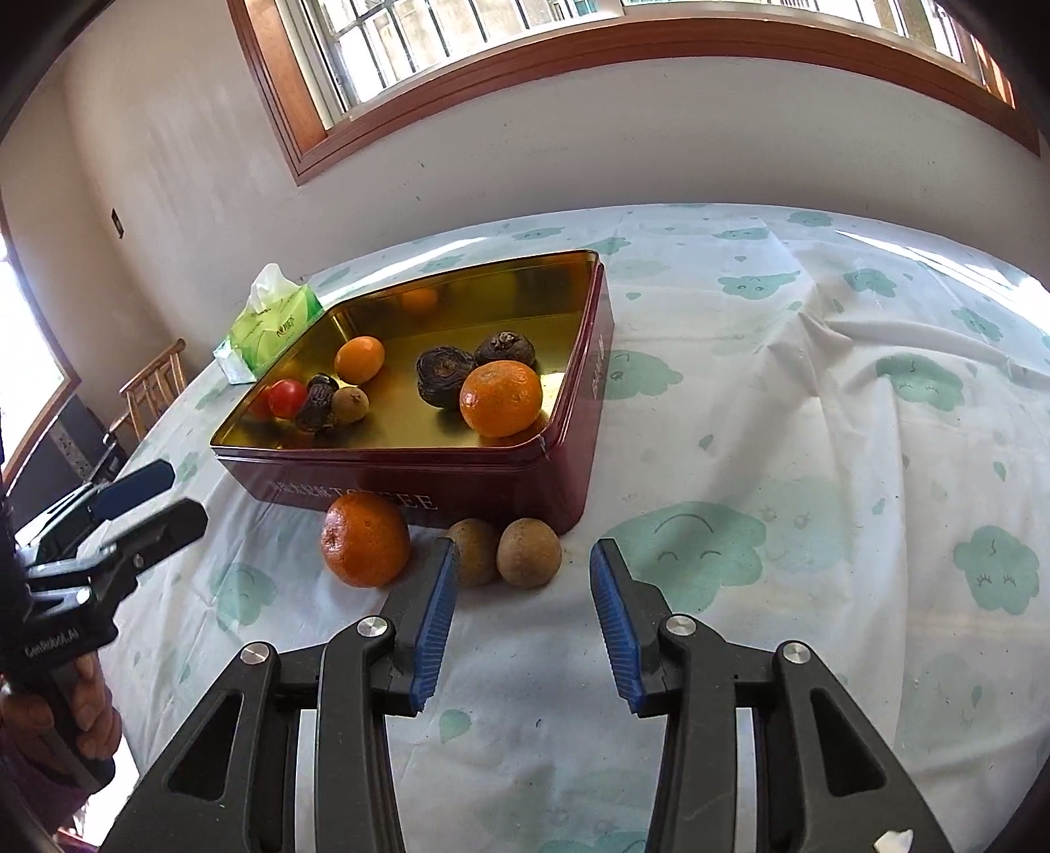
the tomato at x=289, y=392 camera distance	25.3 centimeters
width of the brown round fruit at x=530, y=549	2.3 centimeters
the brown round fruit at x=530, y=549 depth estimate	13.5 centimeters
